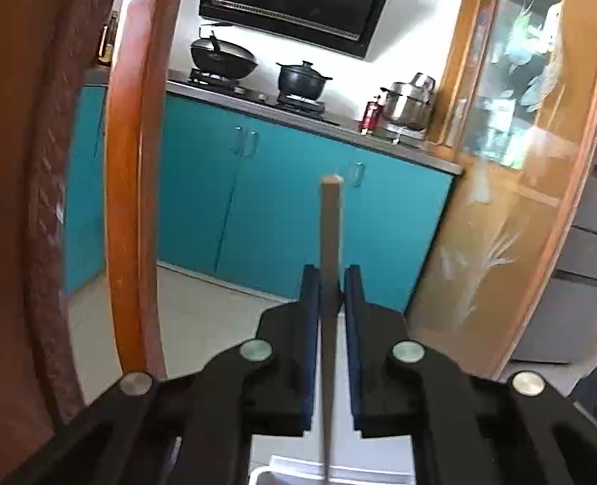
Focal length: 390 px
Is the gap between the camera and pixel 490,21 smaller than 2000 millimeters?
Yes.
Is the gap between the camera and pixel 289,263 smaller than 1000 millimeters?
No.
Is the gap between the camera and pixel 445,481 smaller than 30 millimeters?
No.
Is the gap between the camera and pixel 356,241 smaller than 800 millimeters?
No.
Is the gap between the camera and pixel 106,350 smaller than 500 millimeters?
No.
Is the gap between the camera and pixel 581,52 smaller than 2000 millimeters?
Yes.
